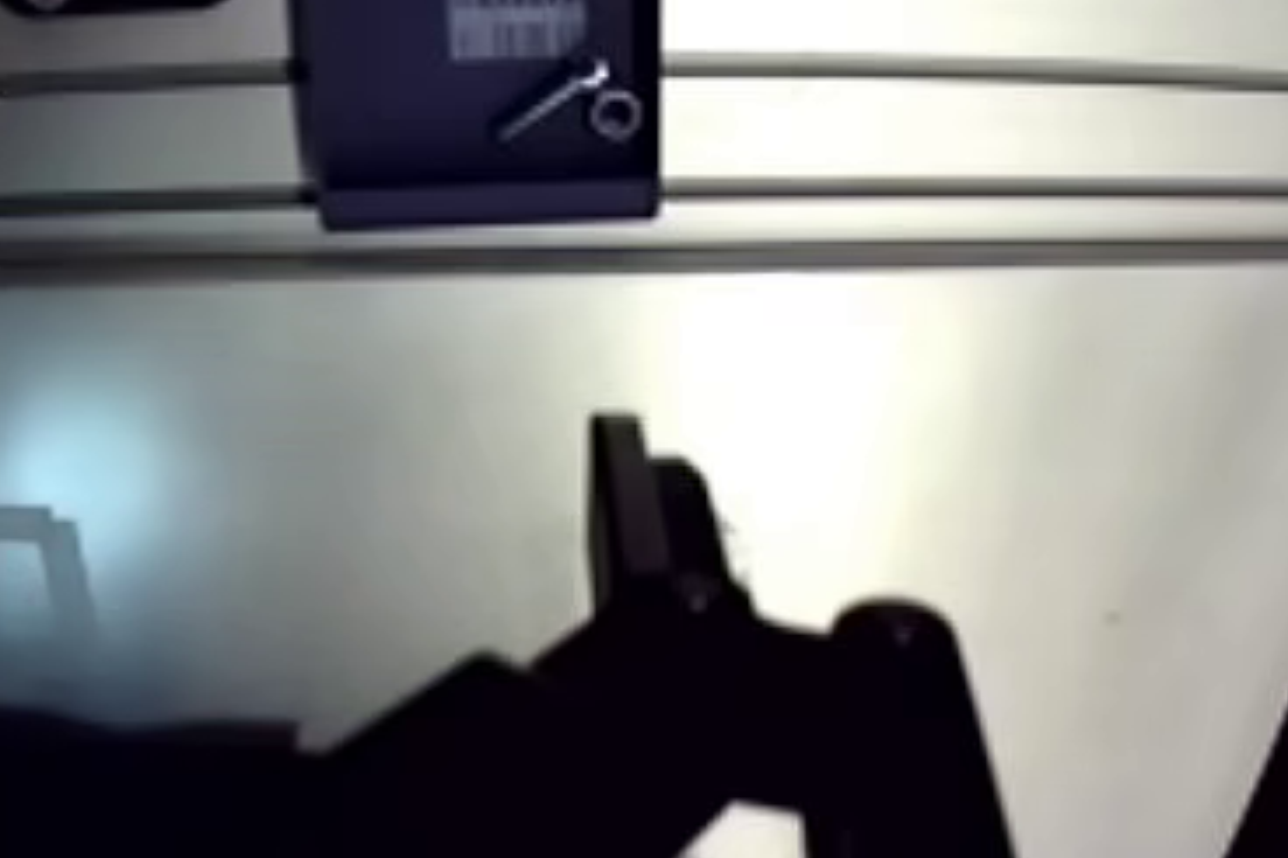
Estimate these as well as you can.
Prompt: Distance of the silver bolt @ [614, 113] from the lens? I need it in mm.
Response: 497 millimeters.

